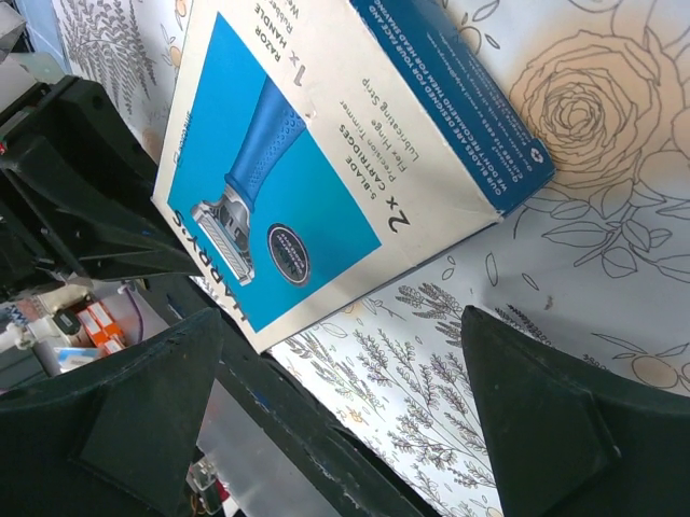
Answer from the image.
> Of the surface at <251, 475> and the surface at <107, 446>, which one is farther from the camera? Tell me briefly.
The surface at <251, 475> sits farther back.
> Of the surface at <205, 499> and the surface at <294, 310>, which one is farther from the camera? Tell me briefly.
The surface at <205, 499> sits farther back.
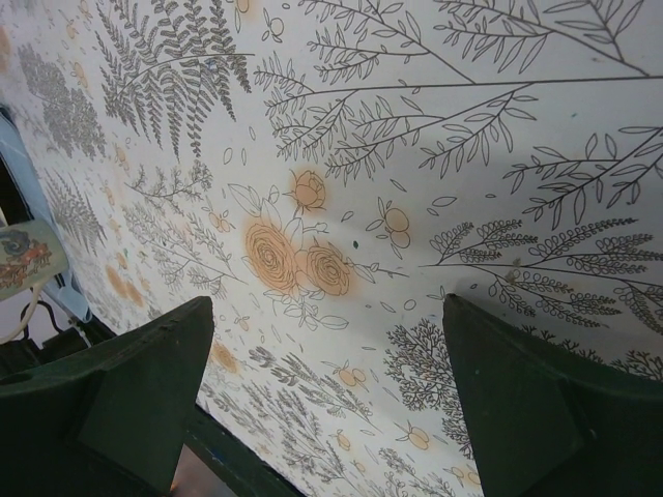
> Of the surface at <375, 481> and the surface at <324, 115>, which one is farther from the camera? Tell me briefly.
The surface at <375, 481> sits farther back.
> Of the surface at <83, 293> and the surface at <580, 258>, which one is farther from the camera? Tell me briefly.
The surface at <83, 293> sits farther back.
